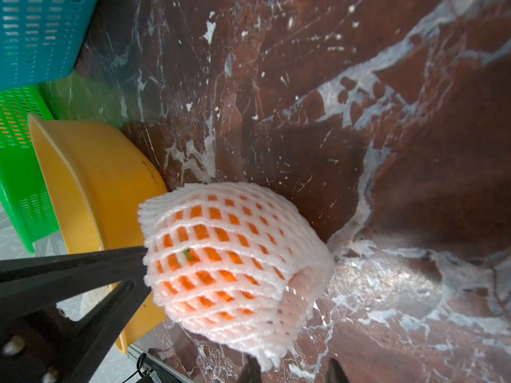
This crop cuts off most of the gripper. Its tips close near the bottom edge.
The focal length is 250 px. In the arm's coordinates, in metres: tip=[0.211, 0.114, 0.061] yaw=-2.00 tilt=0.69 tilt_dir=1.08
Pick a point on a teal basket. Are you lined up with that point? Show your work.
Teal basket: at (11, 44)
Going straight down, the gripper lands at: (359, 291)
Offset right in the picture ≈ -0.299 m
Offset up in the picture ≈ 0.127 m
Picture right, in the arm's axes = (cos(yaw), sin(yaw)) = (cos(-2.00), sin(-2.00)) = (-0.416, -0.909)
Picture up, in the arm's axes = (-sin(yaw), cos(yaw)) = (0.909, -0.416)
Move = offset right * picture right + offset up * picture up = -0.299 * (-0.416, -0.909) + 0.127 * (0.909, -0.416) = (0.240, 0.219) m
Goal = tip + move = (0.211, 0.114) + (0.240, 0.219) = (0.451, 0.333) m
Length of the move = sqrt(0.240^2 + 0.219^2) = 0.325 m
Lined up (within 0.02 m)? 0.325 >= 0.02, so no
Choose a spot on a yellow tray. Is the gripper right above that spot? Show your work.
Yellow tray: at (101, 177)
Going straight down, the gripper lands at: (359, 291)
Offset right in the picture ≈ -0.191 m
Offset up in the picture ≈ 0.036 m
Picture right, in the arm's axes = (cos(yaw), sin(yaw)) = (cos(-2.00), sin(-2.00)) = (-0.416, -0.909)
Picture up, in the arm's axes = (-sin(yaw), cos(yaw)) = (0.909, -0.416)
Move = offset right * picture right + offset up * picture up = -0.191 * (-0.416, -0.909) + 0.036 * (0.909, -0.416) = (0.112, 0.159) m
Goal = tip + move = (0.211, 0.114) + (0.112, 0.159) = (0.323, 0.273) m
Length of the move = sqrt(0.112^2 + 0.159^2) = 0.194 m
Lined up (within 0.02 m)? 0.194 >= 0.02, so no
